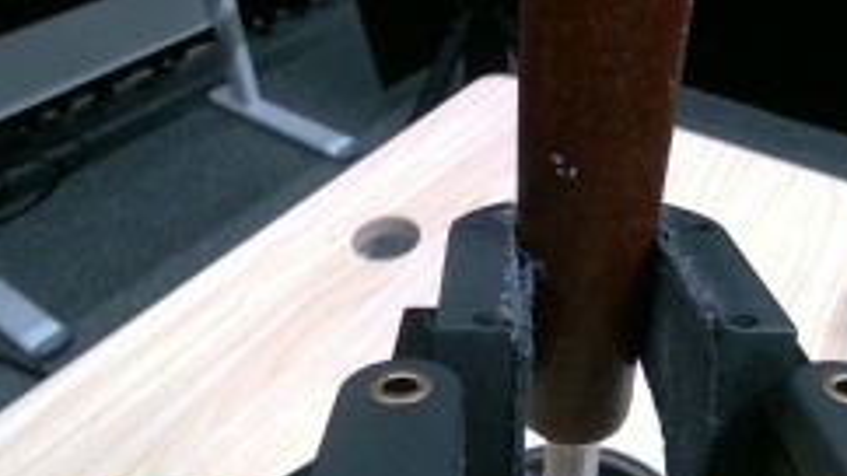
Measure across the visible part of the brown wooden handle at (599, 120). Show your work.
True size ~ 1.7 cm
Opposite edges: (521, 117), (675, 123)
Size in pixels = sqrt((675 - 521)**2 + (123 - 117)**2) = 154 px
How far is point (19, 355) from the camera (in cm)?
133.3
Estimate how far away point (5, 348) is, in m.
1.345
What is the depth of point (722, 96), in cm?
174.3
